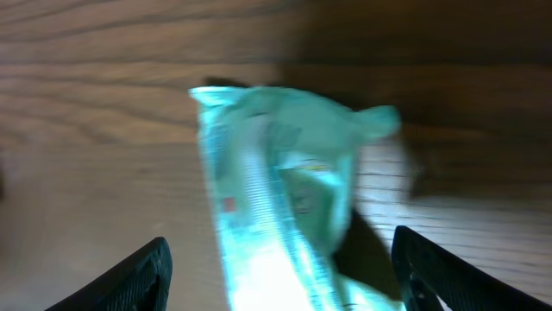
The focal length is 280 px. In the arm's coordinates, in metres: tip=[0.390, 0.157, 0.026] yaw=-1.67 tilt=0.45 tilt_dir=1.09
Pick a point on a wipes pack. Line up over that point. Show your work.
Wipes pack: at (282, 138)
Where the gripper would land: (272, 257)
Gap right in the picture ≈ -0.001 m
Gap up in the picture ≈ 0.039 m
Picture right, in the arm's axes = (cos(yaw), sin(yaw)) = (cos(-1.67), sin(-1.67)) = (-0.099, -0.995)
Picture up, in the arm's axes = (-sin(yaw), cos(yaw)) = (0.995, -0.099)
Move = gap right × picture right + gap up × picture up = -0.001 × (-0.099, -0.995) + 0.039 × (0.995, -0.099) = (0.039, -0.003) m
Target = tip + move = (0.390, 0.157) + (0.039, -0.003) = (0.429, 0.154) m
Length of the move = √(0.039² + (-0.003)²) = 0.039 m
Lined up before moving (within 0.02 m)? 0.039 ≥ 0.02, so no
